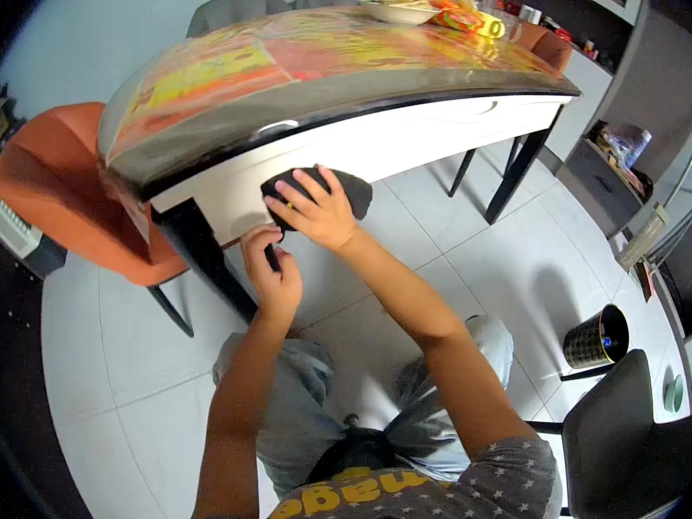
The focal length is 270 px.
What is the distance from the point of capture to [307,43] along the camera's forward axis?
13.67 inches

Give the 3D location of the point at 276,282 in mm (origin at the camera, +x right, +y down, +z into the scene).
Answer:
(-82, 27, 306)

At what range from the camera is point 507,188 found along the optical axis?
0.926 metres

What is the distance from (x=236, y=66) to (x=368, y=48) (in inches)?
8.45

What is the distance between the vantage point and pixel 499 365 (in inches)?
16.22

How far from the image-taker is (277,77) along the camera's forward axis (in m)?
0.264

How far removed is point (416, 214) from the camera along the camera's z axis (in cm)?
114.4

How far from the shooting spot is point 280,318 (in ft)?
1.082

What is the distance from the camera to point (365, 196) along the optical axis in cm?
37.7

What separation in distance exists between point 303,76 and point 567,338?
52.40 inches

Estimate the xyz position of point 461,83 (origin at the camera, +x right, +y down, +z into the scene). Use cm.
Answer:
(15.6, -24.2, 28.0)

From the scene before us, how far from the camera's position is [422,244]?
3.451 ft

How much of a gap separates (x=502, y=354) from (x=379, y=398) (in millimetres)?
474

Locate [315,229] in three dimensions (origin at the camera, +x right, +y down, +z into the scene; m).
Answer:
(-0.041, -0.039, 0.349)

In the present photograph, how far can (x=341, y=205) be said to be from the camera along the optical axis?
35.9cm

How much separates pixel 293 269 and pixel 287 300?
40mm

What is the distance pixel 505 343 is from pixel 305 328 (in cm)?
65.1
